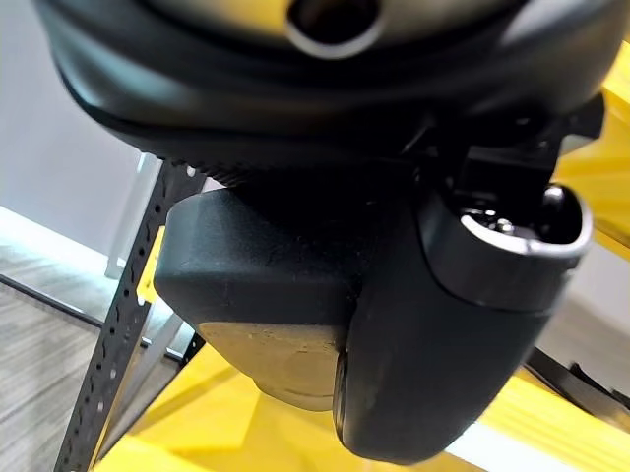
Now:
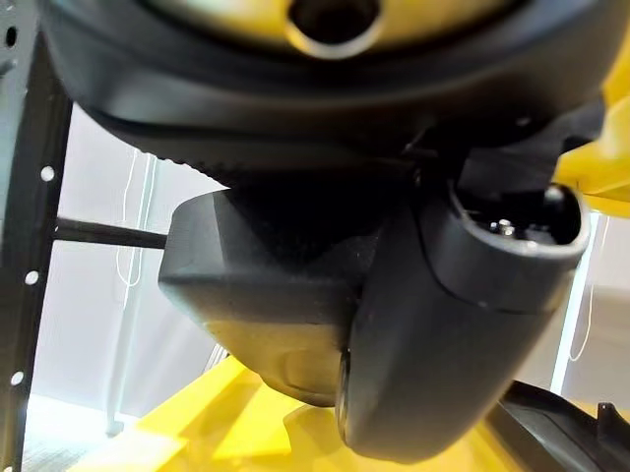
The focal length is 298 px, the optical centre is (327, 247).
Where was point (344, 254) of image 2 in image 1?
moved
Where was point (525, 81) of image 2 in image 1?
on the gripper
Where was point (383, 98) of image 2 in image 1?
on the gripper
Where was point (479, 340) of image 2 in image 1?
on the gripper
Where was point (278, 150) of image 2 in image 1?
on the gripper
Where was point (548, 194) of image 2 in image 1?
on the gripper
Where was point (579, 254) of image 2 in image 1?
on the gripper
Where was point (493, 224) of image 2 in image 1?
on the gripper
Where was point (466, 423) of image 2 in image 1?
on the gripper
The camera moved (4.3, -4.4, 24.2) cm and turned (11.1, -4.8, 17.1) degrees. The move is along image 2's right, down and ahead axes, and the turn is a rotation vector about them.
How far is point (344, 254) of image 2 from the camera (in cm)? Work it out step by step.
Match in image 1: it moved, so can't triangulate
Estimated depth ≈ 7.8 cm
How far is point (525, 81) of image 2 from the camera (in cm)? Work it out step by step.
Match in image 1: it moves with the camera, so can't triangulate
Estimated depth ≈ 4.5 cm
